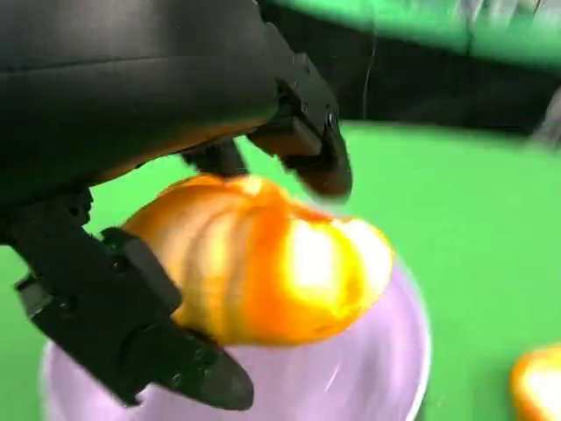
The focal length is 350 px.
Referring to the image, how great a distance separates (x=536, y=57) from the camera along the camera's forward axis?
0.66 meters

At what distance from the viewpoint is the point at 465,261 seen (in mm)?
264

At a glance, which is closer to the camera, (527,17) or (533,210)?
(533,210)

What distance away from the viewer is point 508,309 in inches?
9.05

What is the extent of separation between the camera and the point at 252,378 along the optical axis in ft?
0.59

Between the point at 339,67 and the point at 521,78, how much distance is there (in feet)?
1.20

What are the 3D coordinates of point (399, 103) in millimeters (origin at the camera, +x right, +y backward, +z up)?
(254, -767, 242)

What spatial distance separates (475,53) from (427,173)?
1.558 ft

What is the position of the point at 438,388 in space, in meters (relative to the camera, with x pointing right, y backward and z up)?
(0.083, -0.185, -0.096)

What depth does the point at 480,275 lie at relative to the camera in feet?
0.83

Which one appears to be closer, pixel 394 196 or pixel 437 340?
pixel 437 340

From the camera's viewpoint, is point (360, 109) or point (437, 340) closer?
point (437, 340)

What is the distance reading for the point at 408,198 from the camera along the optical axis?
0.33 m

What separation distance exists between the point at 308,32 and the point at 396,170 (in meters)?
0.51

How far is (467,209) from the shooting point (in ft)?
1.05

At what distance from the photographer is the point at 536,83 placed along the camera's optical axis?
685 millimetres

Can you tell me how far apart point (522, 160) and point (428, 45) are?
40.0 cm
